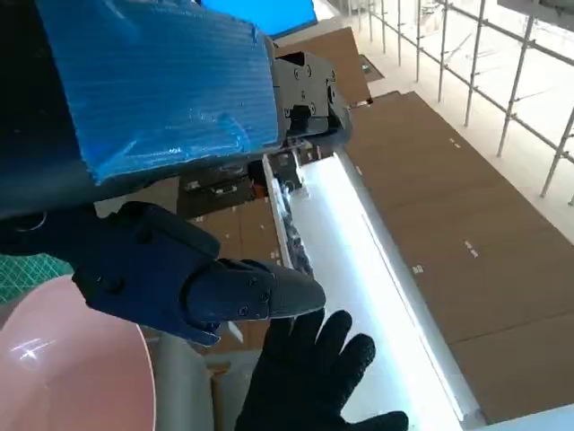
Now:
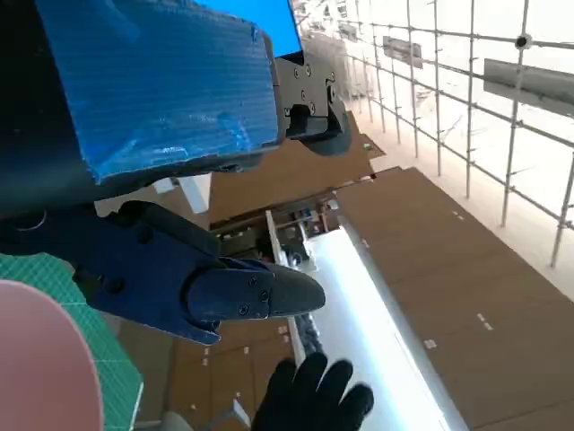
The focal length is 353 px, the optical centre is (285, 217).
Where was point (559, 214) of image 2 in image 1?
[557, 143]
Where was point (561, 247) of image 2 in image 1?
[555, 177]
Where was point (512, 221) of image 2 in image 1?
[509, 150]
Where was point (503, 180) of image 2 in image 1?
[505, 107]
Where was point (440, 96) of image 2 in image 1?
[449, 11]
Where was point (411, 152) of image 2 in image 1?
[411, 75]
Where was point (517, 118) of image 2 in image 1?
[530, 38]
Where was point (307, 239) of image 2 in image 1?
[300, 166]
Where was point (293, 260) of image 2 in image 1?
[286, 188]
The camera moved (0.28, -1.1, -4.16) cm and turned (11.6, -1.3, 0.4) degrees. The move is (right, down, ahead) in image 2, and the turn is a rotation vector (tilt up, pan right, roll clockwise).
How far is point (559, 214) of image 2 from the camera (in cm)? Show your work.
Match in image 1: (557, 143)
Lens distortion: small
Corrected for the turn = (557, 143) rotated by (-11.6, 1.3, -0.4) degrees = (563, 213)
Shift in x = 563 - 559 = 4 px, too small to triangulate
Depth by eye: about 282.3 cm
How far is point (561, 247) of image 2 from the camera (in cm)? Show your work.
Match in image 1: (555, 177)
Lens distortion: small
Corrected for the turn = (555, 177) rotated by (-11.6, 1.3, -0.4) degrees = (567, 247)
Shift in x = 567 - 561 = 6 px, too small to triangulate
Depth by eye: about 268.7 cm
